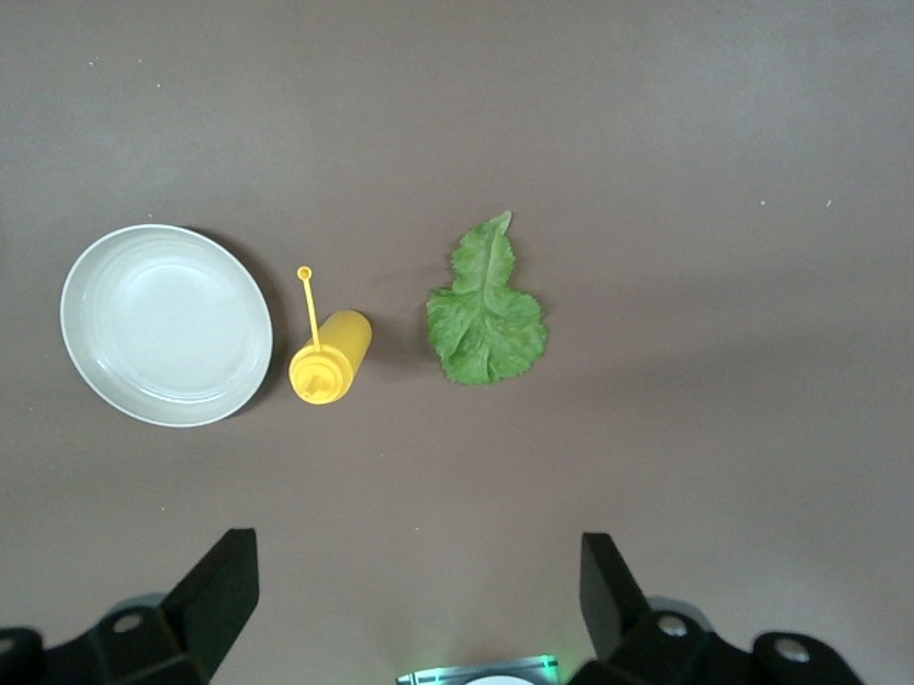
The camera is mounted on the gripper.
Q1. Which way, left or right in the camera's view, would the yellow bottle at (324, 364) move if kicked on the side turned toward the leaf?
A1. Left.

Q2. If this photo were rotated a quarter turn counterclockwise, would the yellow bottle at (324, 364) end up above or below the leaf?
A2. Below.

